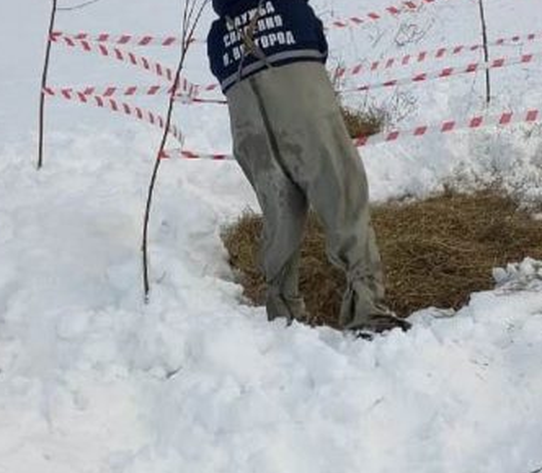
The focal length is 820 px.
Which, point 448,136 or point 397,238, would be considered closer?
point 397,238

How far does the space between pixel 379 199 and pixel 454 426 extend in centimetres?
244

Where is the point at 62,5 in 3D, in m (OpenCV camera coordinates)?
(-3.31, -3.68, 13.18)

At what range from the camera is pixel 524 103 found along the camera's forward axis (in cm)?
669

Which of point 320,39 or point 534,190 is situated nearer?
point 320,39

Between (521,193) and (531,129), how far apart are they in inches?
34.4

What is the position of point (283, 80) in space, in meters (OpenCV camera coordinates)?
(0.05, -0.65, 3.39)

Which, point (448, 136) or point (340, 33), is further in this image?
point (340, 33)

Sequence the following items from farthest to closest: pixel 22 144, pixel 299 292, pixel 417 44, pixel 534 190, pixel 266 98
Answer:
pixel 417 44
pixel 22 144
pixel 534 190
pixel 299 292
pixel 266 98

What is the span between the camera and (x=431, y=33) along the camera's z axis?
988 cm

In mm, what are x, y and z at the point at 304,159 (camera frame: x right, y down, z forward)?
(139, -323, 3423)

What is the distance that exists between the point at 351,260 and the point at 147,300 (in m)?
1.03

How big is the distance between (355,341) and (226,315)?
0.64 metres

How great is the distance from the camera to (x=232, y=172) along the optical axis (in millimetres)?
5667

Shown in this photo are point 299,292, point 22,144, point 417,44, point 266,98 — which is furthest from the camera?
point 417,44

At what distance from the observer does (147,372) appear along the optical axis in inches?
140

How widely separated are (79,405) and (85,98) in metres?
4.22

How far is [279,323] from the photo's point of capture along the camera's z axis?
3.68 meters

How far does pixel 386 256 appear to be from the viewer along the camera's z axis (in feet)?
14.9

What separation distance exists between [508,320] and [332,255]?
826mm

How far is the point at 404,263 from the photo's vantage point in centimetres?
447

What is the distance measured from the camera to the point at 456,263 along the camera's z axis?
4.40 metres

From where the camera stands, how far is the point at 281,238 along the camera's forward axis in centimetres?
365
